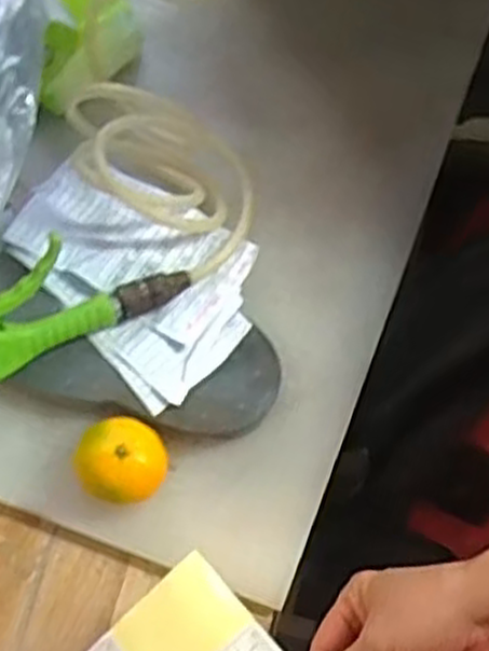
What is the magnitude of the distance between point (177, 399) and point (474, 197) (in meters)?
0.68

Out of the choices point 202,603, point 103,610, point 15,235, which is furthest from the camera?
point 15,235

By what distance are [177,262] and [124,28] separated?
0.19 metres

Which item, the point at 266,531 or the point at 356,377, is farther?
the point at 356,377

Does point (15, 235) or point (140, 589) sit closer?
point (140, 589)

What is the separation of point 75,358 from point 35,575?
0.467ft

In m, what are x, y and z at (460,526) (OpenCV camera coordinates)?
(0.280, 0.262, 1.100)

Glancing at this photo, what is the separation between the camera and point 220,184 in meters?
0.62

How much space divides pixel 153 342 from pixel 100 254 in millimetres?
69

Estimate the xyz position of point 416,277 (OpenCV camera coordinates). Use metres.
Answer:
(0.138, -0.037, 0.705)

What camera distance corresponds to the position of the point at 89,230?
0.59m

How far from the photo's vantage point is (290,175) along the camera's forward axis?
26.17 inches

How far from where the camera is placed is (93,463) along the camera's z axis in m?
0.51

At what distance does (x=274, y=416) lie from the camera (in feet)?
1.90

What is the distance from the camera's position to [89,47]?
0.63 m

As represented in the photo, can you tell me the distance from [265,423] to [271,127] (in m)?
0.24

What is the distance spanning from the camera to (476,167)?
108.4 centimetres

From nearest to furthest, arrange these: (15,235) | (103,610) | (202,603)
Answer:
(202,603) → (103,610) → (15,235)

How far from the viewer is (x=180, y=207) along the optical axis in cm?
59.0

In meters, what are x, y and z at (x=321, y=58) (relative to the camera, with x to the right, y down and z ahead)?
(0.061, -0.213, 0.727)

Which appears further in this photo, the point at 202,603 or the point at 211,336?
the point at 211,336

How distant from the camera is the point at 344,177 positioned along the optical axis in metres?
0.67

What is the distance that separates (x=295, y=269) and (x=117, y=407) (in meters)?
0.17
